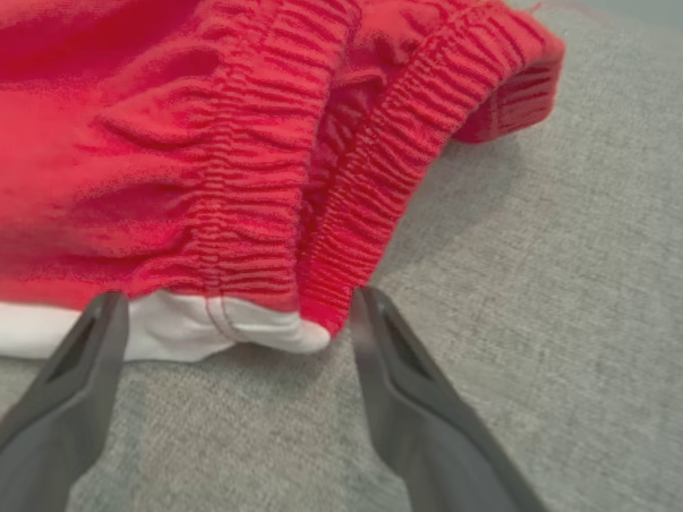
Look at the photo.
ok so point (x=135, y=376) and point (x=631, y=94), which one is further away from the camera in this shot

point (x=631, y=94)

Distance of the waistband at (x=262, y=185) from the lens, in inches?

approx. 4.0 inches

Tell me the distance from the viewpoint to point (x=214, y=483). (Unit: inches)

approx. 4.2 inches

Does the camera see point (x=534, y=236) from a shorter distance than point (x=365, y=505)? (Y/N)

N

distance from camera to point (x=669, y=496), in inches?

approx. 4.9 inches

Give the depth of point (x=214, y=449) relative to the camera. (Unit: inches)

approx. 4.4 inches

